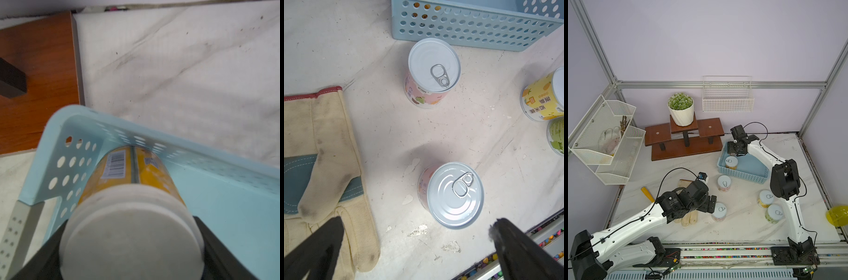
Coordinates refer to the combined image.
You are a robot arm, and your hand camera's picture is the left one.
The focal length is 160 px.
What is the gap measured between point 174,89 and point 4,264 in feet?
0.65

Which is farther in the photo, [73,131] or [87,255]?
[73,131]

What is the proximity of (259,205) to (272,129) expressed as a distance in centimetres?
7.4

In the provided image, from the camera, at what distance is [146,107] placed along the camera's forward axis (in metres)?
0.18

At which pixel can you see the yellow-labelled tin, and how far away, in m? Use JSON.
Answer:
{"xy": [139, 174], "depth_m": 0.083}

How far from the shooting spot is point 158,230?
6.7 cm

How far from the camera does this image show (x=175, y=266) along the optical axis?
7.0 cm

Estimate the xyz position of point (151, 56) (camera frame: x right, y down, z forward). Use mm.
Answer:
(13, -94, 189)

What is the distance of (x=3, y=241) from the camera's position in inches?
3.69

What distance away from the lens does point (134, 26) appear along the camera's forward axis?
0.636 feet

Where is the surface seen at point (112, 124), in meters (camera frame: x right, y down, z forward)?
(-0.018, -0.009, 0.102)

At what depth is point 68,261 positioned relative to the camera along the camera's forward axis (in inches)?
2.60

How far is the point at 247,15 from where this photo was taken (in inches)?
7.46

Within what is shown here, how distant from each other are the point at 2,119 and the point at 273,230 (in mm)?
308

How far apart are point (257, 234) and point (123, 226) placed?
0.538ft

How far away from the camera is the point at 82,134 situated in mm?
126

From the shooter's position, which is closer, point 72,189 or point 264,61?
point 72,189

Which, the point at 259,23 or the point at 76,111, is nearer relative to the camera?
the point at 76,111
